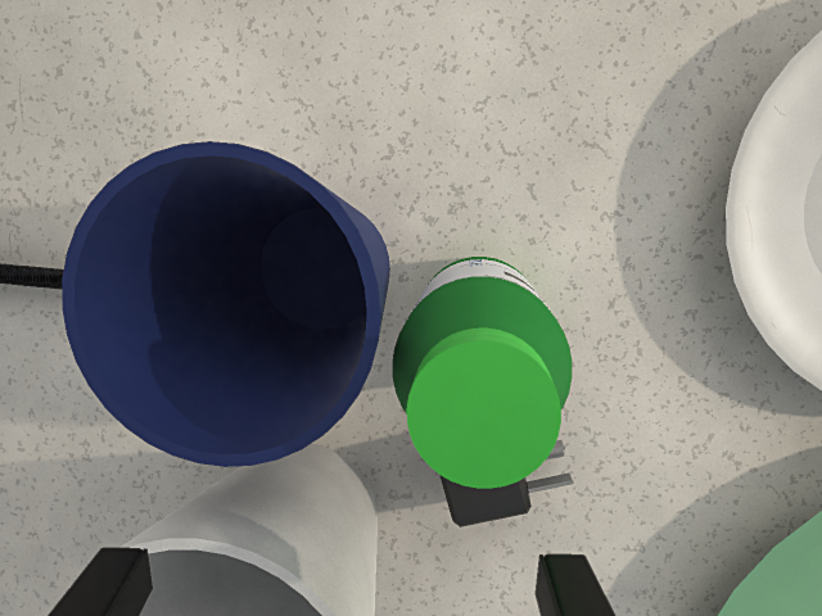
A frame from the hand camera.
Along the gripper's forward direction, how far do the fingertips have left to the bolt, in inches? Tell me briefly. -> Around 5.2 in forward.
To aim straight at the bottle, how far up or down in the gripper's own frame should the gripper travel, in inches? Tell me briefly. -> It's 1.4 in up.
to reach the surface at column 668, row 198 the gripper should move how much each direction in its frame
Give it in inches. Tell me briefly. -> Looks like 4.1 in right, 2.1 in up and 4.8 in forward.
How far would the fingers have to move in a straight line to touch the cup located at column 224, row 303, in inches? Tell me briefly. -> 4.4 in away.
